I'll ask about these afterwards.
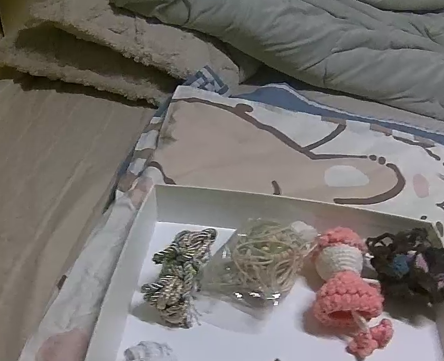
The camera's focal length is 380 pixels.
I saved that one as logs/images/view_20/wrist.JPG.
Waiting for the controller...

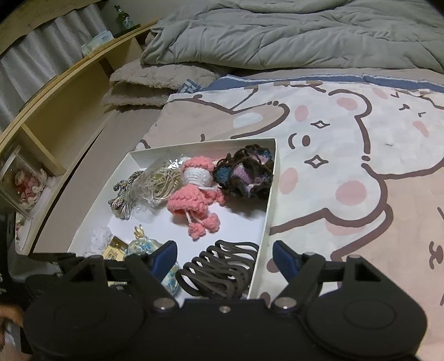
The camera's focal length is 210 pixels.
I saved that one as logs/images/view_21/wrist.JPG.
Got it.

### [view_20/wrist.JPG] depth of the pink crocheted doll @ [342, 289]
About 29.9cm.

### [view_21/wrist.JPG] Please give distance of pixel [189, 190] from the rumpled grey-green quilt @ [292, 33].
Close to 61.1cm.

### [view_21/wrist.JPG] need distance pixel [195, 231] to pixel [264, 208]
Close to 9.7cm.

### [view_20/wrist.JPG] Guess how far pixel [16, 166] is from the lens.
Somewhere near 49.8cm.

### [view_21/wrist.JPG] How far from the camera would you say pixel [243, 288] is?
Somewhere near 18.0cm.

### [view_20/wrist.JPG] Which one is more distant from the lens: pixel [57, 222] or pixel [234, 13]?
My answer is pixel [234, 13].

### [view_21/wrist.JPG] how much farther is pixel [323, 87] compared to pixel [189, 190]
My estimate is 10.2cm.

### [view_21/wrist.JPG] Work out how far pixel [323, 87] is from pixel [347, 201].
Around 29.5cm.

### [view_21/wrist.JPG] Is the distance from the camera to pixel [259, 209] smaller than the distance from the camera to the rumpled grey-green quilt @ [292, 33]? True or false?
true

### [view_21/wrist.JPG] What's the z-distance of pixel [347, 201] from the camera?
Approximately 23.2cm.

